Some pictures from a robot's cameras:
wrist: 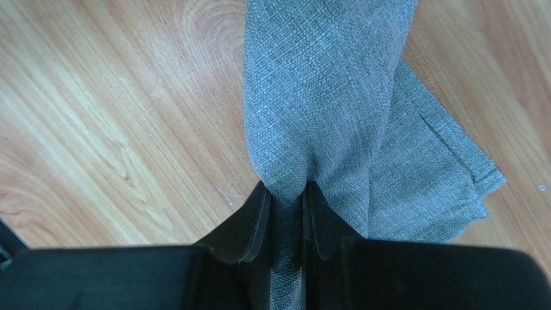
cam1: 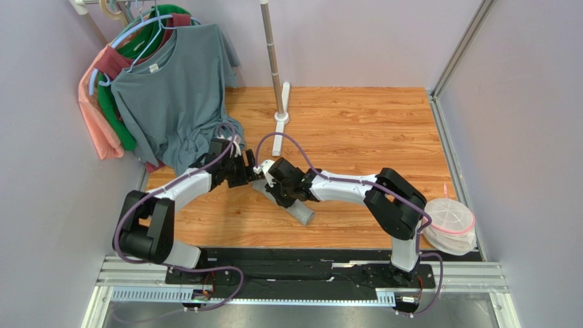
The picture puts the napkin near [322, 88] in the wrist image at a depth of 11.9 cm.
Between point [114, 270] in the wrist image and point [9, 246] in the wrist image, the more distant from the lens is point [9, 246] in the wrist image.
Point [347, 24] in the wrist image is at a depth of 11.2 cm.
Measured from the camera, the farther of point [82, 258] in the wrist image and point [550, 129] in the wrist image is point [550, 129] in the wrist image.
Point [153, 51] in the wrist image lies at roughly 14.7 cm from the camera.
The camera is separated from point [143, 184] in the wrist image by 16.8 cm.
